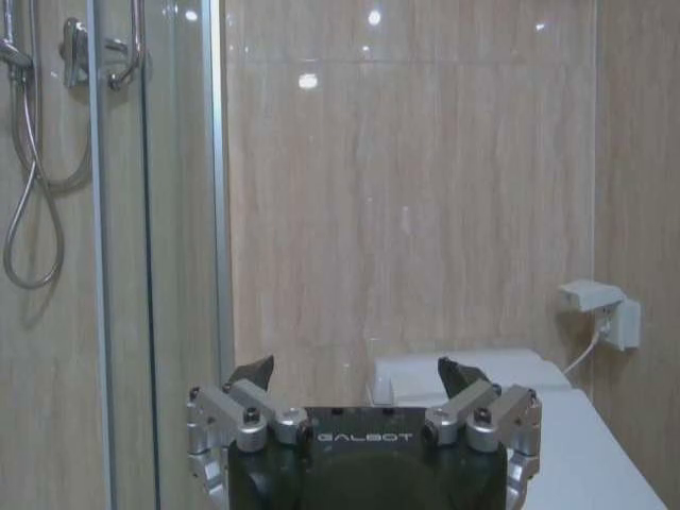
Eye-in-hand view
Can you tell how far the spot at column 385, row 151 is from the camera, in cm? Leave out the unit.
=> 97
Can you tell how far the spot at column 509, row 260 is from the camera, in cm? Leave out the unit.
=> 101
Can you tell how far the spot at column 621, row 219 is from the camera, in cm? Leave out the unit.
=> 93
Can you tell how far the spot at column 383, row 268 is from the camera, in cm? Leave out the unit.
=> 98
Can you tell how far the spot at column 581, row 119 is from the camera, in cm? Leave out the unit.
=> 100
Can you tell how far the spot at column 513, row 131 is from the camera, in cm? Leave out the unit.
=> 99
